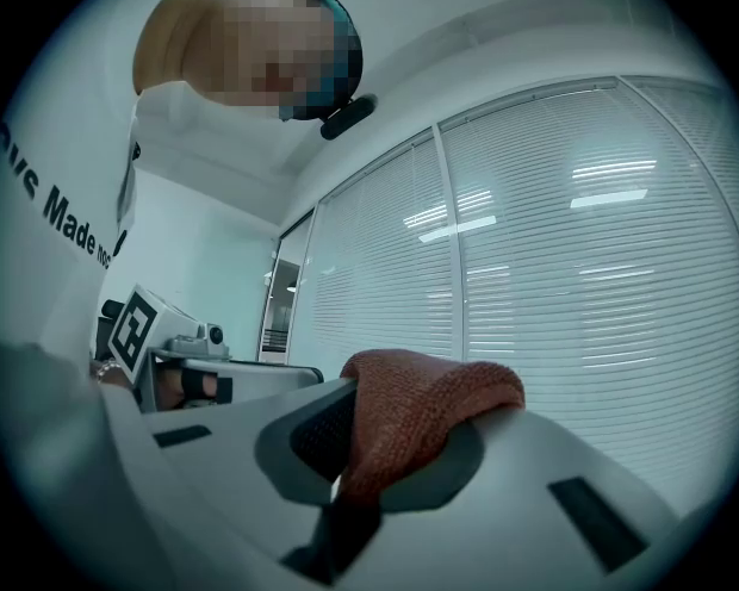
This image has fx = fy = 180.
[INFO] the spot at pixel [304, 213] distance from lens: 154 cm
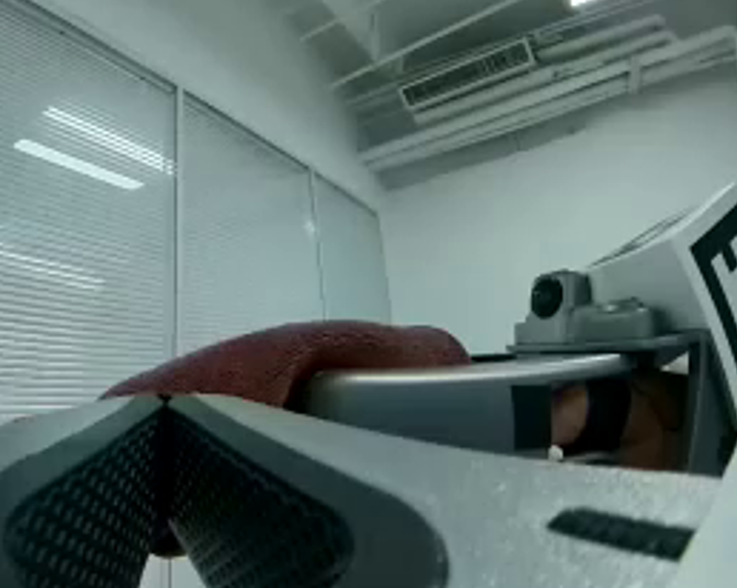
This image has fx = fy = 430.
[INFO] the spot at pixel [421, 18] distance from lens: 259 cm
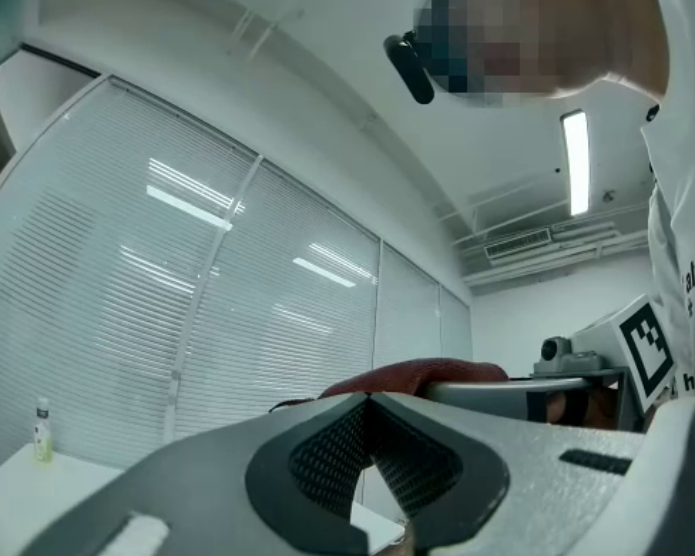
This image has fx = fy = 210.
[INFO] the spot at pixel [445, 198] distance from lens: 251 cm
